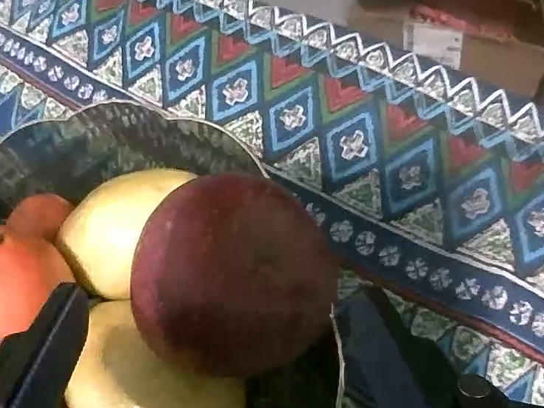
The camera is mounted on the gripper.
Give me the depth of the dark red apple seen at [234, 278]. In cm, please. 12.7cm
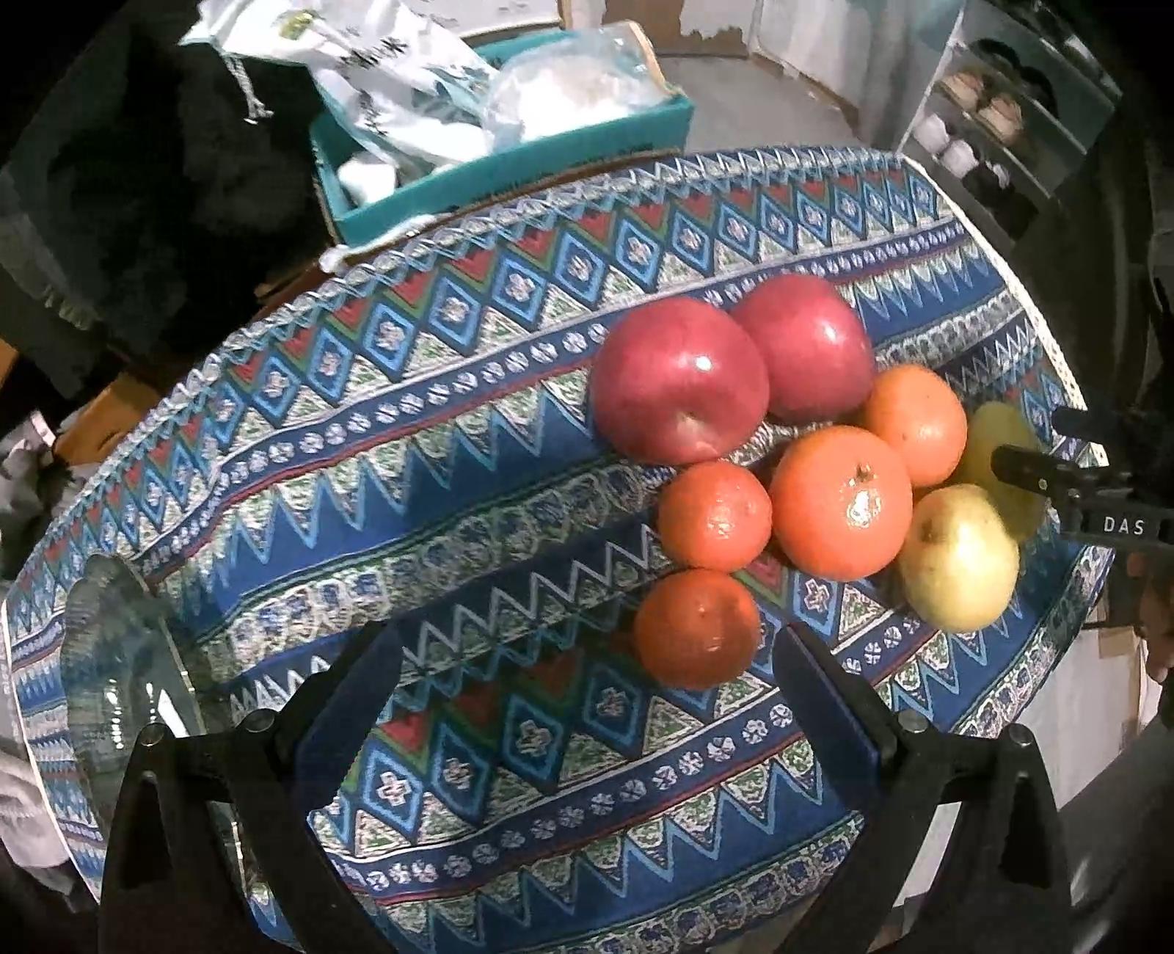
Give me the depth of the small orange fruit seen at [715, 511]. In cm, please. 16.2cm
